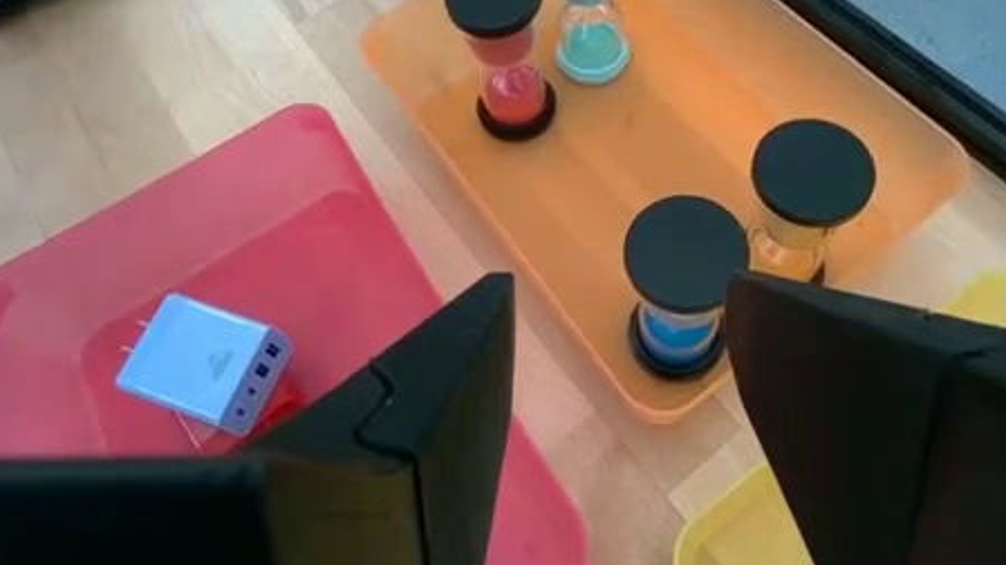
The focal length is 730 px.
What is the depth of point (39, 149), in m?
0.450
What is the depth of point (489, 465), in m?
0.085
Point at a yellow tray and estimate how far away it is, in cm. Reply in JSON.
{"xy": [740, 550], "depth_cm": 30.8}
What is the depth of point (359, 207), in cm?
40.9
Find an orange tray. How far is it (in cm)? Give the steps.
Location: (736, 70)
Opposite edges: (502, 239), (789, 13)
Span in the image = √((789 - 502)² + (239 - 13)²) = 365 px
Real span ≈ 20.6 cm
Depth = focal length × real span / span in the image = 730 × 20.6 / 365 = 41.2 cm
